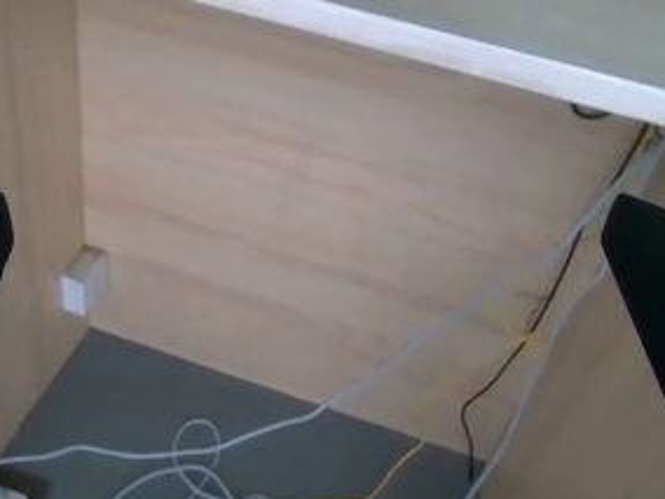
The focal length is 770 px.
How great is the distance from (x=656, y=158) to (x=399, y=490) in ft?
2.12

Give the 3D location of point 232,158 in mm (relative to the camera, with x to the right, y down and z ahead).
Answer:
(-135, -122, 1029)

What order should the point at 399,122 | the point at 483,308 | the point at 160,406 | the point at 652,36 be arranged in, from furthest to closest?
the point at 160,406 → the point at 483,308 → the point at 399,122 → the point at 652,36

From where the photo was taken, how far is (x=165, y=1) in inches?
35.13

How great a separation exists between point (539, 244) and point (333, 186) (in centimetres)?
27.7

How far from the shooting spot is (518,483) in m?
1.06

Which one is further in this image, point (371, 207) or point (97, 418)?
point (97, 418)

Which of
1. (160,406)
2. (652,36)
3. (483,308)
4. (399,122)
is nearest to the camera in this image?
(652,36)

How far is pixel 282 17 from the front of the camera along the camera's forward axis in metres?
0.37

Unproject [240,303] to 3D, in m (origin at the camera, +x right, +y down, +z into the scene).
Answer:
(-0.148, 0.087, 1.219)

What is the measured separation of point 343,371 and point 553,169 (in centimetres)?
50.2

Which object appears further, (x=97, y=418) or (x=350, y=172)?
(x=97, y=418)

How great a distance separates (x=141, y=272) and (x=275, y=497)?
0.41 m

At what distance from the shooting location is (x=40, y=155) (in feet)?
3.12

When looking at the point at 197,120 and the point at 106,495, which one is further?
the point at 106,495

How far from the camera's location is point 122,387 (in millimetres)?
1286

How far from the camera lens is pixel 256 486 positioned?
120.6 centimetres

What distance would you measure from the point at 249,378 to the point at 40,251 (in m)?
0.45

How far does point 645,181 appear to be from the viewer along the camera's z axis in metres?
0.92

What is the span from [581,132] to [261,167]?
1.310 feet

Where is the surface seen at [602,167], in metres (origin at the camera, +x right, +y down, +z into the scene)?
(0.314, -0.095, 0.933)

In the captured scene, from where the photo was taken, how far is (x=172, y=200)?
1.10m

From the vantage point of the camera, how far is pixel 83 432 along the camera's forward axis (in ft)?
4.01
